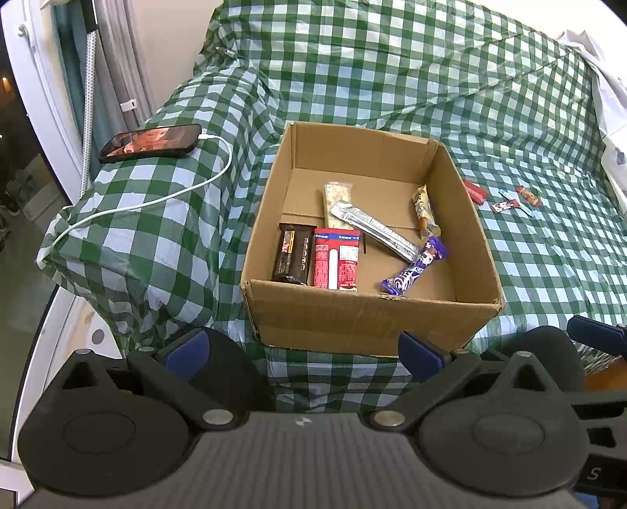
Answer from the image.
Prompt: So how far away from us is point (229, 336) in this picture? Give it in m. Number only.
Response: 0.378

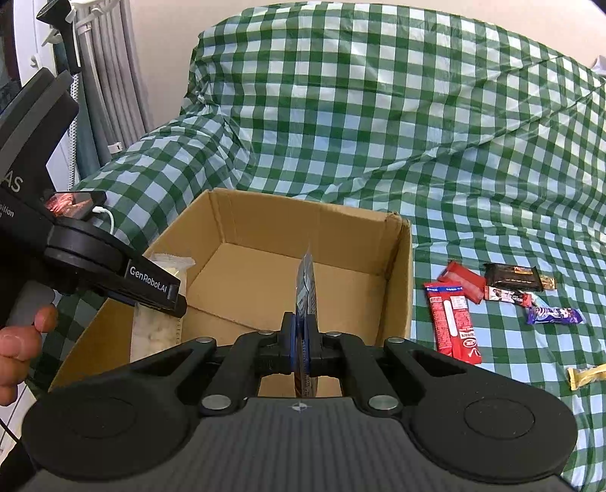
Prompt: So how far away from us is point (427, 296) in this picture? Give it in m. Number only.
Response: 0.386

